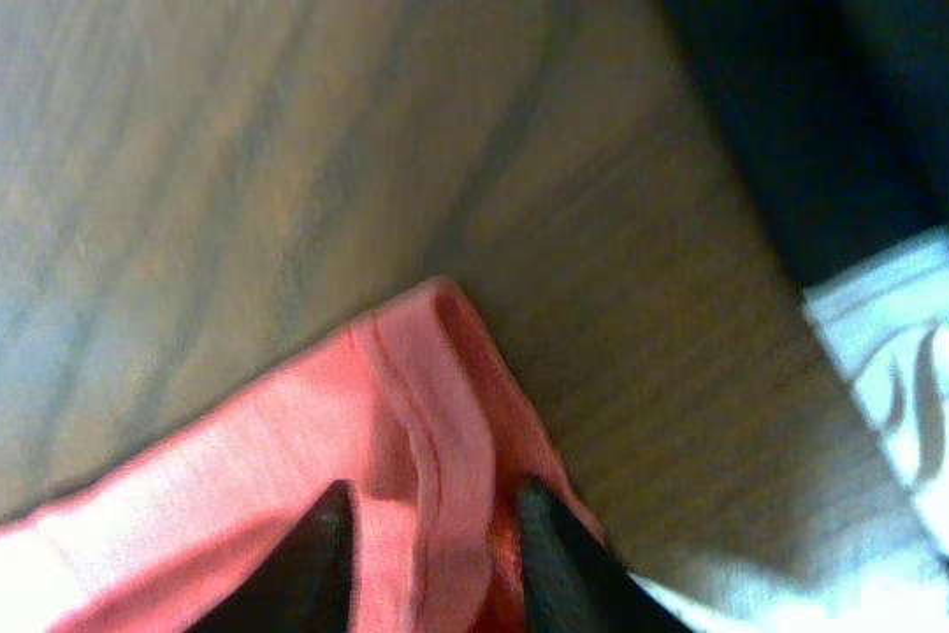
The up/down move of the end effector in its own frame that lines it up with the small white label at <902, 315> is 1.6in up.
In camera coordinates, the small white label at <902, 315> has a depth of 2.8in.
Compared with the jaws, the small white label at <902, 315> is off to the right.
